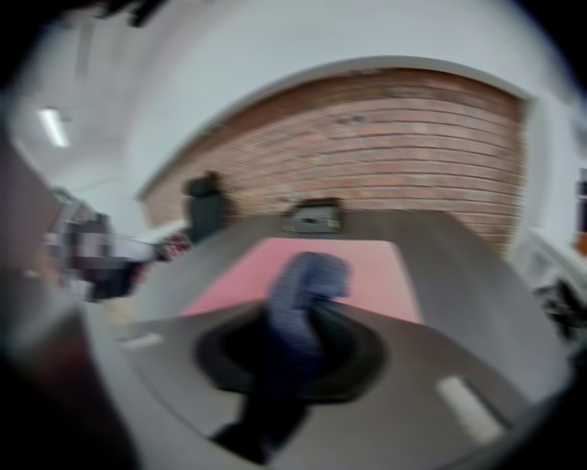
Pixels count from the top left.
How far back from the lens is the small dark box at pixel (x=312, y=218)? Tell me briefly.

Roughly 50.0 centimeters from the viewpoint.

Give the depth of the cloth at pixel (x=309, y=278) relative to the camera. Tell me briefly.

Approximately 10.1 centimeters.

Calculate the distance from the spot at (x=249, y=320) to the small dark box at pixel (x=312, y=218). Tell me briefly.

Somewhere around 45.2 centimeters.

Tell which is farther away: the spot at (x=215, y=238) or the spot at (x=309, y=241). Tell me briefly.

The spot at (x=215, y=238), it's more distant.

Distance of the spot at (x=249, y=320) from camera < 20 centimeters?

yes

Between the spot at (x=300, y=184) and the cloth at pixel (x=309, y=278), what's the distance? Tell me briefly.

About 70.1 centimeters apart.

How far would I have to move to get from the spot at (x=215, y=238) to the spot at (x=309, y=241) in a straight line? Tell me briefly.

Looks like 49.4 centimeters.

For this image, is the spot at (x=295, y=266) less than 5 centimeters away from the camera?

no

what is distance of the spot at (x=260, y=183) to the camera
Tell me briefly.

Maybe 84.3 centimeters.

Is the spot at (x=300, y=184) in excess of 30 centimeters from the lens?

yes

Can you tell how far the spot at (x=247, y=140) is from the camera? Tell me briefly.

About 75.9 centimeters.

